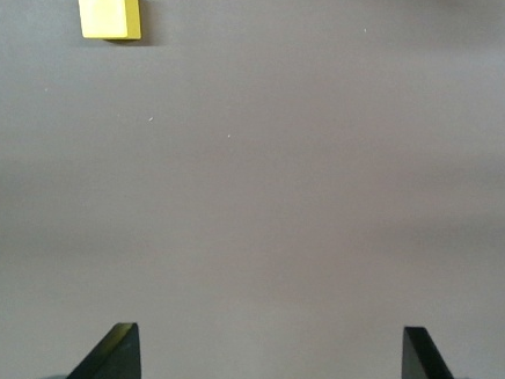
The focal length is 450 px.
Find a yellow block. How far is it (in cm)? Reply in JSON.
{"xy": [110, 11], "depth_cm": 47.2}
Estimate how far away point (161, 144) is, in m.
0.56
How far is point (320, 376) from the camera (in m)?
0.65
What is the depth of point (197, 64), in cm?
54.0
